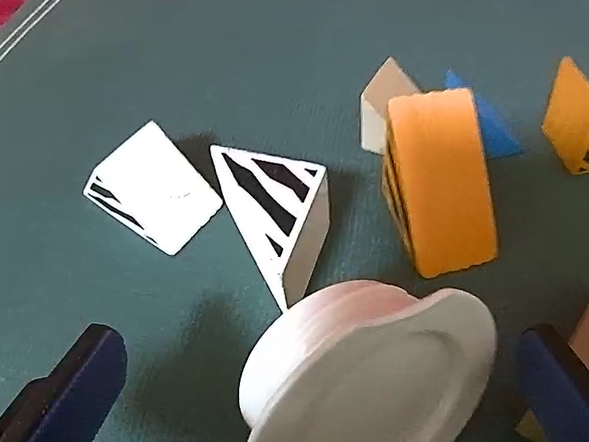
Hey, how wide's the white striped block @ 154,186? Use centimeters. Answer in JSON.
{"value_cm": 4}
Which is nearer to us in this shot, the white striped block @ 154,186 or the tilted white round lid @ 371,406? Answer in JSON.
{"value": "tilted white round lid"}
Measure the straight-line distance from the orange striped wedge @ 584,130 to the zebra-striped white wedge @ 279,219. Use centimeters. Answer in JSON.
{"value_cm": 12}
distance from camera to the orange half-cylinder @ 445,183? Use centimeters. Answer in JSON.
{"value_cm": 15}
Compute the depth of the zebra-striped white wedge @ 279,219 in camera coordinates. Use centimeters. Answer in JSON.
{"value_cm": 13}
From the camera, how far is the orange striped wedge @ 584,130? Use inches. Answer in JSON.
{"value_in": 6}
